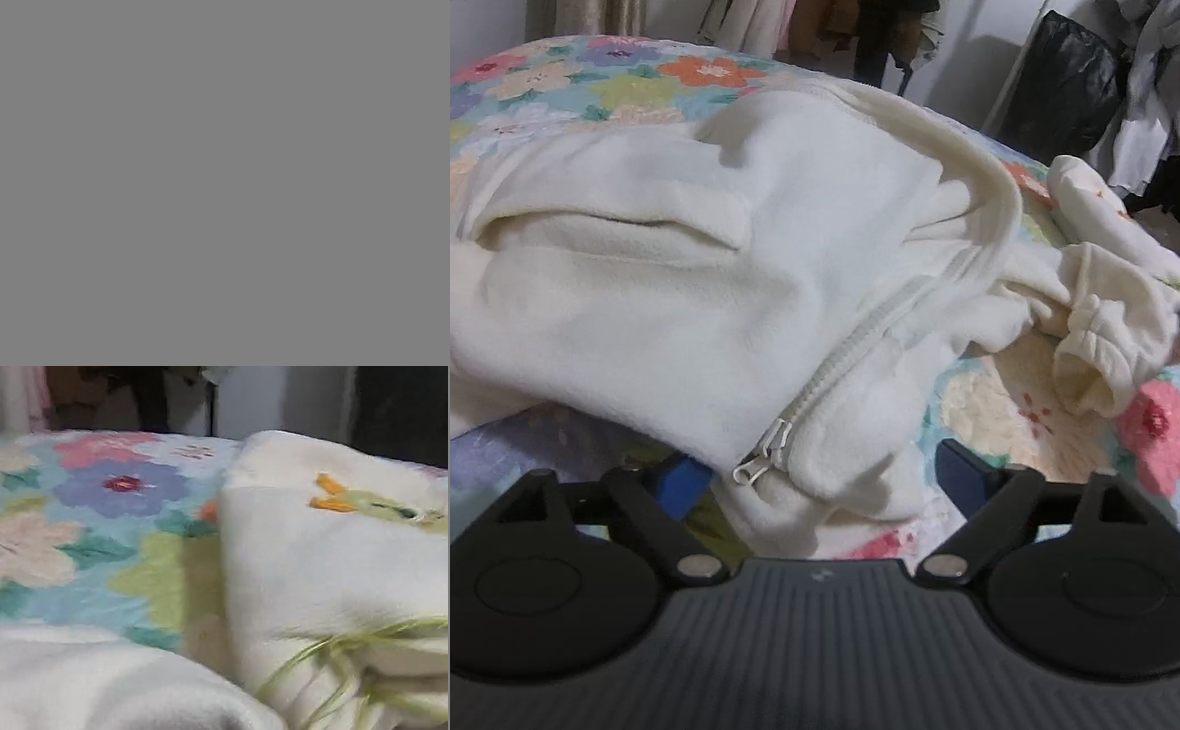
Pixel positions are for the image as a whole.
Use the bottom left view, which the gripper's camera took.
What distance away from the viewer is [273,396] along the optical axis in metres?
1.29

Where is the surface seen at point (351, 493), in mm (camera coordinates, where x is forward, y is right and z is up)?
(355, 88, 40)

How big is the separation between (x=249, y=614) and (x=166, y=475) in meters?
0.39

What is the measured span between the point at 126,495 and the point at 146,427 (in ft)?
1.75

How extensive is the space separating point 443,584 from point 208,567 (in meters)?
0.23

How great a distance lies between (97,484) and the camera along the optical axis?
57.7cm

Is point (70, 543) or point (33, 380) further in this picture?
point (33, 380)

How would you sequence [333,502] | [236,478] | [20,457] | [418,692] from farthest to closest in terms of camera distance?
[20,457] > [236,478] > [333,502] > [418,692]

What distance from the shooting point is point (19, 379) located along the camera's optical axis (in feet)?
3.18

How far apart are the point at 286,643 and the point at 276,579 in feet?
0.12

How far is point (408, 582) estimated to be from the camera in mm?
221

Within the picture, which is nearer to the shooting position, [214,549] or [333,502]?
[333,502]

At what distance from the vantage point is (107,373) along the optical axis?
1.01 m

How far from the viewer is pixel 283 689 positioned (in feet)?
0.71

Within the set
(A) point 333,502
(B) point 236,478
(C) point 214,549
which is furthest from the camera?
(C) point 214,549

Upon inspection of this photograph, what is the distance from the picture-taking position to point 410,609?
0.682 ft

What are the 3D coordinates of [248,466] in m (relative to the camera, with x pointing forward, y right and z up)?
(0.387, 0.017, 0.061)

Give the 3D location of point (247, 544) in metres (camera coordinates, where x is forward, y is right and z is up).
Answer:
(0.287, 0.013, 0.002)

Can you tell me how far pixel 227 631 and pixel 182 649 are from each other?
0.114 feet

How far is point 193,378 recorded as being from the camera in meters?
0.99

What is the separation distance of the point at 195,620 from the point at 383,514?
0.475 feet

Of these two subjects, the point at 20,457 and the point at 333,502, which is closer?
the point at 333,502

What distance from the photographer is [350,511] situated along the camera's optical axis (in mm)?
309
